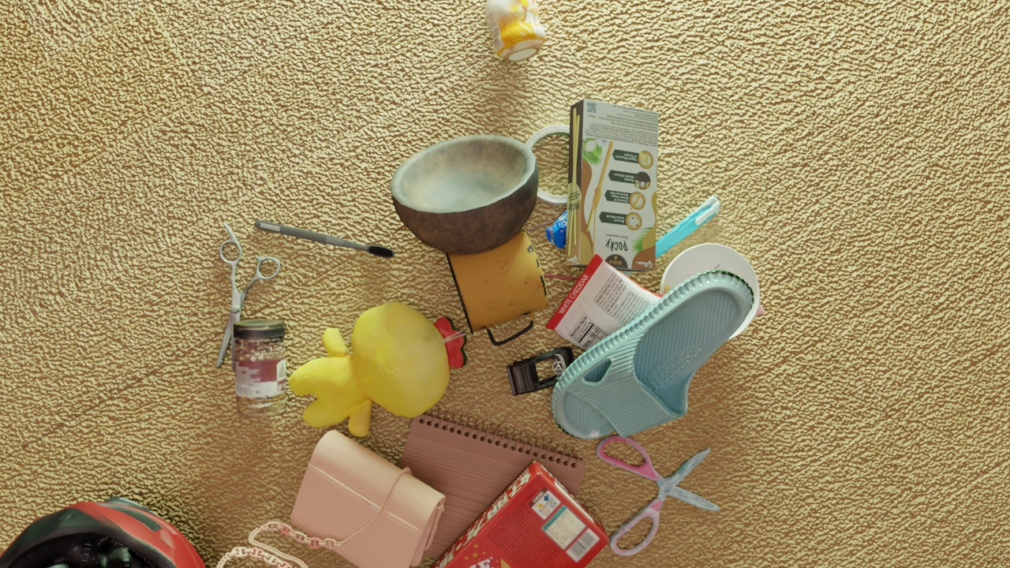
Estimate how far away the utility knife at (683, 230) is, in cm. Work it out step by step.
Edges: (654, 254), (718, 201)
True size across the line of sight ≈ 10.1 cm
Apparent size = sqrt((718 - 654)^2 + (254 - 201)^2) = 83 px
Focal length ≈ 720 px
Depth = focal length * true size / apparent size = 720 * 10.1 / 83 = 87.6 cm
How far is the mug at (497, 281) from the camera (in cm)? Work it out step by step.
Edges: (491, 249), (519, 336)
True size across the line of sight ≈ 10.3 cm
Apparent size = sqrt((519 - 491)^2 + (336 - 249)^2) = 91 px
Depth = focal length * true size / apparent size = 720 * 10.3 / 91 = 81.5 cm
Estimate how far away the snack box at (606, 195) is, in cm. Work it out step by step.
Edges: (615, 104), (610, 265)
True size across the line of sight ≈ 18.6 cm
Apparent size = sqrt((615 - 610)^2 + (265 - 104)^2) = 161 px
Depth = focal length * true size / apparent size = 720 * 18.6 / 161 = 83.2 cm
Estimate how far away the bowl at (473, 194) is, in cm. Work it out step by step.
Edges: (390, 192), (537, 192)
True size across the line of sight ≈ 16.2 cm
Apparent size = 537 - 390 = 147 px
Depth = focal length * true size / apparent size = 720 * 16.2 / 147 = 79.3 cm
